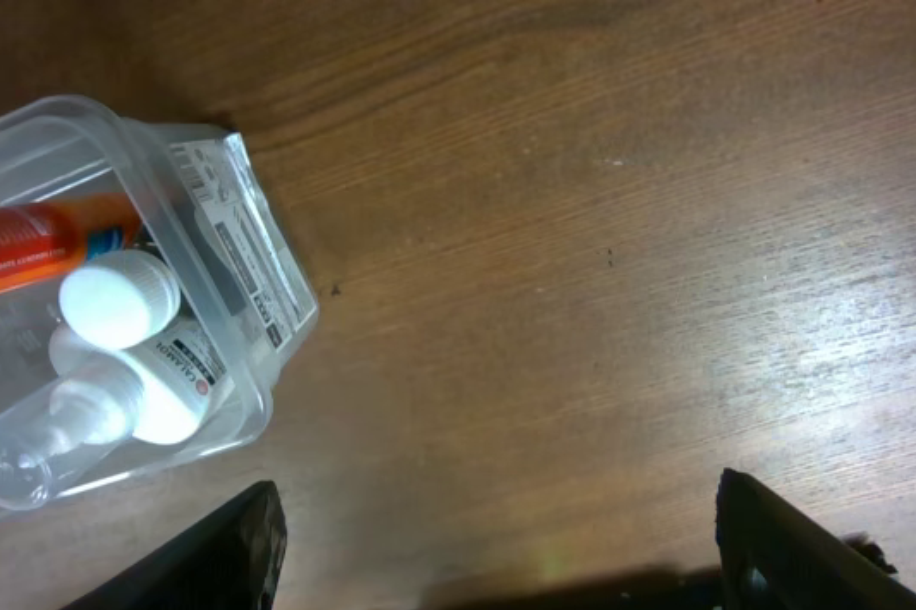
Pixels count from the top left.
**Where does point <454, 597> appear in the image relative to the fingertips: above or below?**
below

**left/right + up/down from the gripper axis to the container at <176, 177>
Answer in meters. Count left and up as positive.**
0.111, 0.030

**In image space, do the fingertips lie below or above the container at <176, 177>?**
below

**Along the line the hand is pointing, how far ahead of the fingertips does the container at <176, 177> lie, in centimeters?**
13.0

